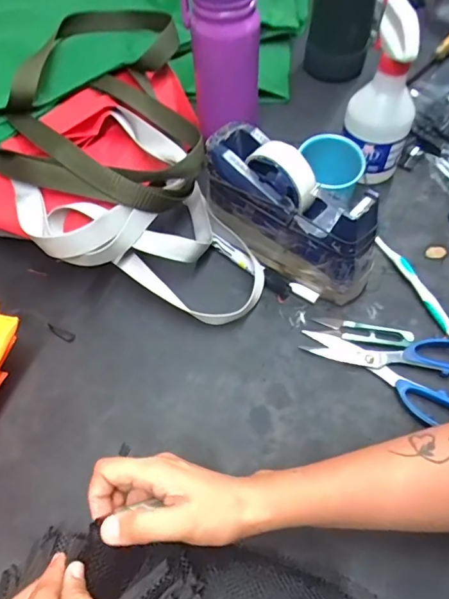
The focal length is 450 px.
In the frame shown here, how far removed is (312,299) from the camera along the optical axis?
19.58 inches

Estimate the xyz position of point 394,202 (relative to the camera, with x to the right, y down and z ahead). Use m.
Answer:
(0.213, -0.121, 0.572)

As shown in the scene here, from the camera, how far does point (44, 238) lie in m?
0.436

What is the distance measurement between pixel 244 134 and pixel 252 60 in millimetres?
105

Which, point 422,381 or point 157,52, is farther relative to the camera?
point 157,52

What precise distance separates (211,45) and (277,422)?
1.336ft

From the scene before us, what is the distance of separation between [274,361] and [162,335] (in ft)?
0.400

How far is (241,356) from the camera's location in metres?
0.465

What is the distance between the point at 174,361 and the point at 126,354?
5.1cm

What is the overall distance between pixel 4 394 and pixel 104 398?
3.97 inches

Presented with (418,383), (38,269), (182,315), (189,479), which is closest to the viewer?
(189,479)

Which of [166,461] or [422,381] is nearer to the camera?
[166,461]

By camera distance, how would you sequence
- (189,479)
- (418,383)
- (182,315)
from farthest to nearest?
(182,315)
(418,383)
(189,479)

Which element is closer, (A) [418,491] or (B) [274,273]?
(A) [418,491]

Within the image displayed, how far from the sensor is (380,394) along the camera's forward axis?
1.435 feet

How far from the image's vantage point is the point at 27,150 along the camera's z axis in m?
0.526

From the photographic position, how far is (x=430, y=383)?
43.8cm

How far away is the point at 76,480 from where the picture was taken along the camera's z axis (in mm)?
407

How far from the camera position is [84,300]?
51.3 cm

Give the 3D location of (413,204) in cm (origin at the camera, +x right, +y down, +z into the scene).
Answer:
(23.9, -11.9, 57.5)

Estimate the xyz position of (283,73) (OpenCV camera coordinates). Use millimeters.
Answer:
(99, -381, 779)

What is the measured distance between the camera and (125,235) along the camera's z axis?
0.480 metres

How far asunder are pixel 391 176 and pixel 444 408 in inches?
12.44
